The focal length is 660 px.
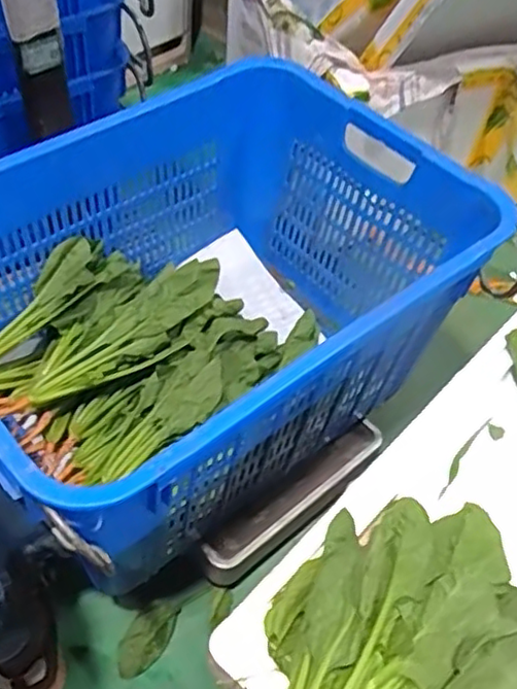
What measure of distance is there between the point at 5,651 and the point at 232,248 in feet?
2.192

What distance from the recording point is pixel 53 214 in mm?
797

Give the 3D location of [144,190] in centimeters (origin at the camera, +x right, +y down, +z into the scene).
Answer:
(-14.9, -19.7, 88.8)

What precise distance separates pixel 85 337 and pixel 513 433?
49.4 centimetres

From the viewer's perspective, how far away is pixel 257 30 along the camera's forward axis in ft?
3.958

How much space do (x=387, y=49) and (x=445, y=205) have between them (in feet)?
1.102

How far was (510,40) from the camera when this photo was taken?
111.4 cm

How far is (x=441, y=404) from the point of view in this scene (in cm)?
60.6

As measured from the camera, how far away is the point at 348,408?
827 mm

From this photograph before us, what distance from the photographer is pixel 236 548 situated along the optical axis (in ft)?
2.554

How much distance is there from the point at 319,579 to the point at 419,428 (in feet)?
0.590

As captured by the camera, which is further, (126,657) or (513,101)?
(513,101)

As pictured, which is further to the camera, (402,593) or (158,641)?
(158,641)

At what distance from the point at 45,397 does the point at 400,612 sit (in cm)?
48.1

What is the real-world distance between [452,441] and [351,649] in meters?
0.237

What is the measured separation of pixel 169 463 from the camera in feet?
1.651

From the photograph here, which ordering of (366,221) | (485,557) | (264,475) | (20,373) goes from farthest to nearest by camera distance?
(366,221) > (20,373) > (264,475) > (485,557)

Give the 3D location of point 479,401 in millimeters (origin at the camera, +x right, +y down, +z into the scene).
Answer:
(203, 54, 624)

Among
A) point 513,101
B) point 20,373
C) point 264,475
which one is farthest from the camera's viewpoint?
point 513,101

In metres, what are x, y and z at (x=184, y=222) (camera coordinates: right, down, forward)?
(-0.106, -0.170, 0.976)

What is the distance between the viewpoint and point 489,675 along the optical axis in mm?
380

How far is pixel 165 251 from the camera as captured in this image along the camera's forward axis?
970mm

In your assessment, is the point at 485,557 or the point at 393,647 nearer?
the point at 393,647
